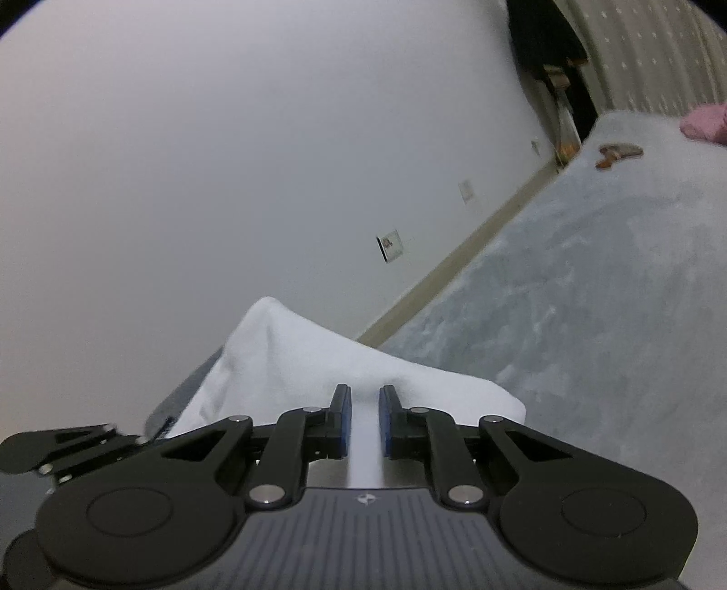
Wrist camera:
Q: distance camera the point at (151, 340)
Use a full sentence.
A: Measured from the camera, the point at (151, 340) is 734 millimetres away.
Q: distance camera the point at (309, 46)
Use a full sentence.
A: Measured from the camera, the point at (309, 46) is 842 millimetres away.
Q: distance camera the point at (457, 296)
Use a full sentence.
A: Measured from the camera, the point at (457, 296) is 362 millimetres away.
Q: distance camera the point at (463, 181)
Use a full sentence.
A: Measured from the camera, the point at (463, 181) is 1368 millimetres away.
